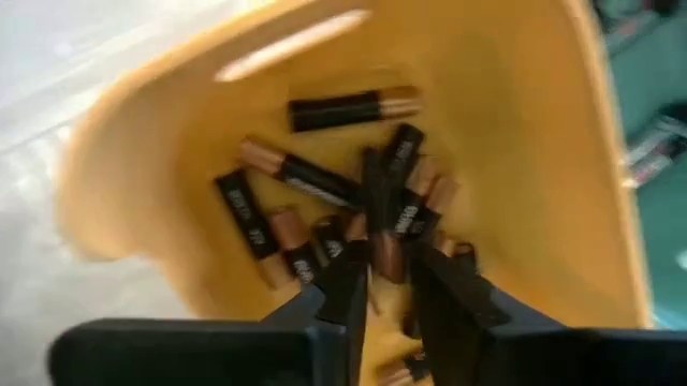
The arm sets a ruler down so it separates the copper-tipped battery located at (x=388, y=103) from the copper-toned cap located at (x=263, y=157). Which side of the ruler is the copper-toned cap located at (x=263, y=157) on in the image, right or left?
Answer:
left
Sorting the copper-toned cap located at (x=263, y=157) and the black-and-copper battery located at (x=290, y=228) by pixel row counted from the top, largest first, which ends up first in the list: the black-and-copper battery located at (x=290, y=228) or the copper-toned cap located at (x=263, y=157)?
Answer:
the black-and-copper battery
Shove the copper-tipped battery located at (x=388, y=103) away from the copper-toned cap located at (x=263, y=157): does it go left or right in this picture?
Answer:
right
